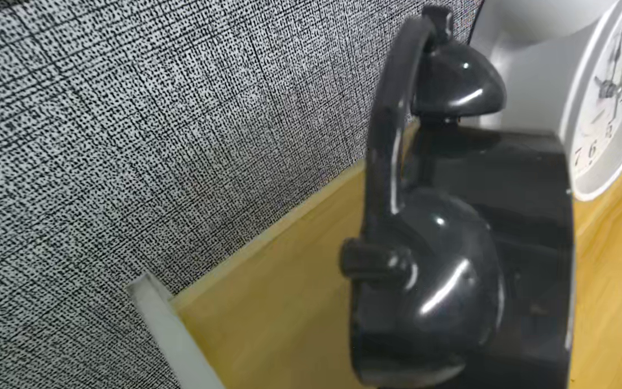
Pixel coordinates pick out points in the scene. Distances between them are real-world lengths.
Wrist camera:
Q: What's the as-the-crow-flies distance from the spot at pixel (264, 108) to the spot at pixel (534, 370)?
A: 424 millimeters
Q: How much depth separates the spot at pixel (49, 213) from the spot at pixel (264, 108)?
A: 86 millimeters
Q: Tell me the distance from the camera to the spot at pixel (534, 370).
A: 66 millimeters
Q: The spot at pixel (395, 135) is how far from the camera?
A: 71 millimeters
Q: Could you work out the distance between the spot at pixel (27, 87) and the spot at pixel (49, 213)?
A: 94 millimeters
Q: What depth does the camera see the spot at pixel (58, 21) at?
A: 338 millimeters
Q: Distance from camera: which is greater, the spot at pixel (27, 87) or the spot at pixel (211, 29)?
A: the spot at pixel (211, 29)
